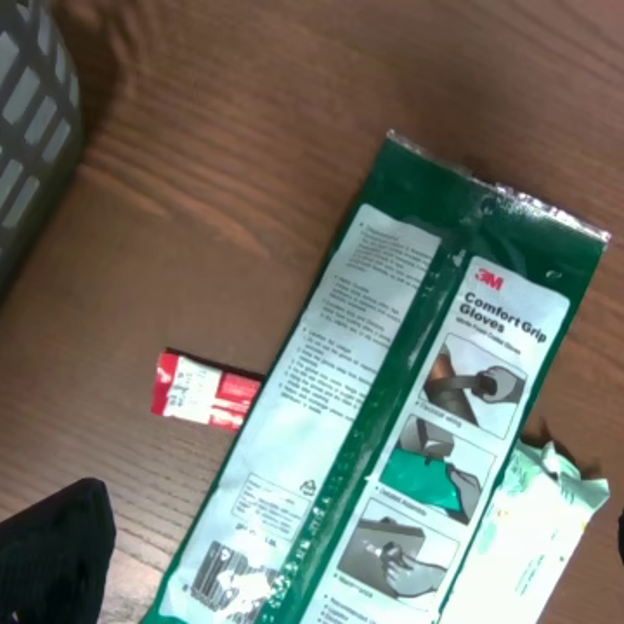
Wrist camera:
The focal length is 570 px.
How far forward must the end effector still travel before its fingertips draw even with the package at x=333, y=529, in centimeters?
Close to 13.6 centimeters.
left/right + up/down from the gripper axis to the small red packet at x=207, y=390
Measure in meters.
Move 0.086 meters to the left and 0.102 meters down.
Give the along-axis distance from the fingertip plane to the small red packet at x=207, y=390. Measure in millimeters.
188 millimeters ahead.
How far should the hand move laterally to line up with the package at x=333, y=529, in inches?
0.6 inches to the left.
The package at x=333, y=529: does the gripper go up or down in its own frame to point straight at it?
For pointing at the package at x=333, y=529, the required vertical shift in the end effector's frame is down.
